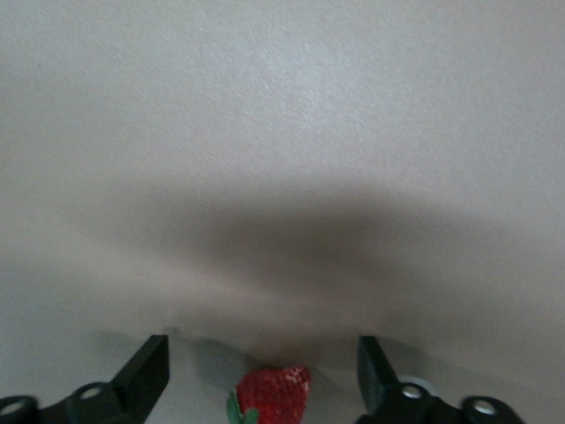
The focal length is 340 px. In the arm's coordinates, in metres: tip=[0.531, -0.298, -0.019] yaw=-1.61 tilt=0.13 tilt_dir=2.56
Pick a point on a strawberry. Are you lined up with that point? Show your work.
Strawberry: at (271, 395)
Where the gripper would land: (263, 345)
Gap right in the picture ≈ 0.007 m
Gap up in the picture ≈ -0.004 m
Picture right, in the arm's axes = (cos(yaw), sin(yaw)) = (cos(-1.61), sin(-1.61)) = (-0.039, -0.999)
Picture up, in the arm's axes = (-sin(yaw), cos(yaw)) = (0.999, -0.039)
Move = gap right × picture right + gap up × picture up = 0.007 × (-0.039, -0.999) + (-0.004) × (0.999, -0.039) = (-0.004, -0.007) m
Goal = tip + move = (0.531, -0.298) + (-0.004, -0.007) = (0.527, -0.305) m
Distance to move = √((-0.004)² + (-0.007)²) = 0.008 m
Lined up (within 0.02 m)? 0.008 < 0.02, so yes
